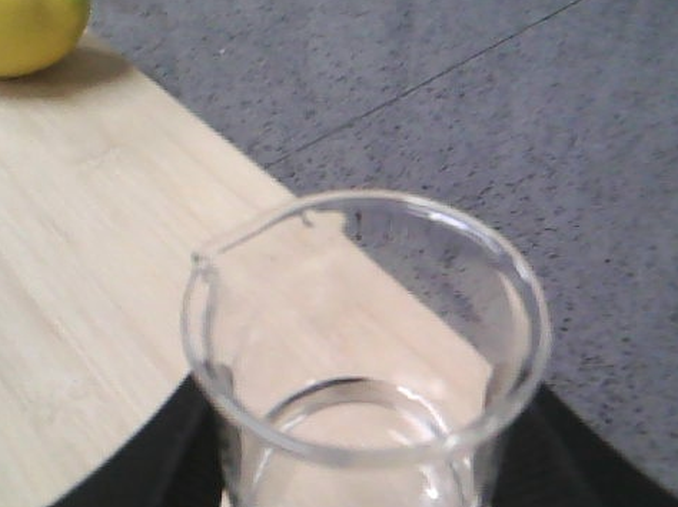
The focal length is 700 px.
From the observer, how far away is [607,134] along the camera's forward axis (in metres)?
0.330

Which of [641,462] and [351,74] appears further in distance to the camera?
[351,74]

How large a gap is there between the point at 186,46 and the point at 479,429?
337 millimetres

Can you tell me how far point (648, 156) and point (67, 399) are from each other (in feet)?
0.858

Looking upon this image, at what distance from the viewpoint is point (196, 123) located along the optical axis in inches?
11.86

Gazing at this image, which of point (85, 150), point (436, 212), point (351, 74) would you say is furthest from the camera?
point (351, 74)

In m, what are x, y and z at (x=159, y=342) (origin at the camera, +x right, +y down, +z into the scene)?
(-0.056, 0.028, 0.223)

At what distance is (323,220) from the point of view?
0.106 metres

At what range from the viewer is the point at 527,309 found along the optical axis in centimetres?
9.9

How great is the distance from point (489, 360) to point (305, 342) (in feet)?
0.099

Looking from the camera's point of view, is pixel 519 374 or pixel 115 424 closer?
pixel 519 374

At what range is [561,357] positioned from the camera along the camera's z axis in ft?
0.786

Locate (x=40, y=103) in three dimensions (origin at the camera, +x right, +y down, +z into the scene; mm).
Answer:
(-129, -65, 309)

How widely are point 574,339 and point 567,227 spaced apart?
0.189 feet

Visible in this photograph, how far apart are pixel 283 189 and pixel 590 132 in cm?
15.7

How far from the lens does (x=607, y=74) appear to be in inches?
14.45

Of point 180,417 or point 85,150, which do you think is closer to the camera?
point 180,417

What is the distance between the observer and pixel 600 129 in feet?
1.091

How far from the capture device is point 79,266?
0.245 metres

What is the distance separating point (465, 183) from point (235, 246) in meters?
0.212

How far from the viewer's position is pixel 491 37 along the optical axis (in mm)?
393

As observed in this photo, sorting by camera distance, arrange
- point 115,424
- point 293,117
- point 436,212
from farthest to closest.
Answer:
point 293,117
point 115,424
point 436,212

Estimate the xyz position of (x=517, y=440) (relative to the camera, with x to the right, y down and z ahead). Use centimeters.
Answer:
(2.5, 2.7, 10.0)
